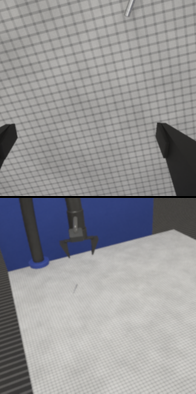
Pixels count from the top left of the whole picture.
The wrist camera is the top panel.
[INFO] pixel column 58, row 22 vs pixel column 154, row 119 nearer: pixel column 58, row 22
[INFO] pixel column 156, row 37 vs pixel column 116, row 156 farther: pixel column 116, row 156
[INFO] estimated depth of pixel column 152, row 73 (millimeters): 207
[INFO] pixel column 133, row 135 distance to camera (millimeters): 244
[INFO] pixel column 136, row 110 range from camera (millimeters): 228
